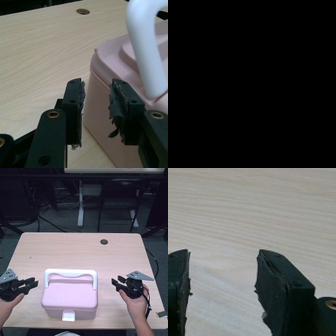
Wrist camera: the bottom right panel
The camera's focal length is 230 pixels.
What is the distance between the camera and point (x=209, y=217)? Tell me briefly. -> Relative to the camera, point (x=209, y=217) sits at a depth of 31.2 centimetres.
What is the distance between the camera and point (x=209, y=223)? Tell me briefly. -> Relative to the camera, point (x=209, y=223) sits at a depth of 30.3 centimetres.
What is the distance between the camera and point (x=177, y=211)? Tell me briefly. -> Relative to the camera, point (x=177, y=211) sits at a depth of 32.3 centimetres.
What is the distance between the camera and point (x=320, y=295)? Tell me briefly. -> Relative to the camera, point (x=320, y=295) sits at a depth of 23.2 centimetres.
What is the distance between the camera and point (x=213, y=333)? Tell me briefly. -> Relative to the camera, point (x=213, y=333) sits at a depth of 20.4 centimetres.
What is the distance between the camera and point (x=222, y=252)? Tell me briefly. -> Relative to the camera, point (x=222, y=252) sits at a depth of 26.9 centimetres.
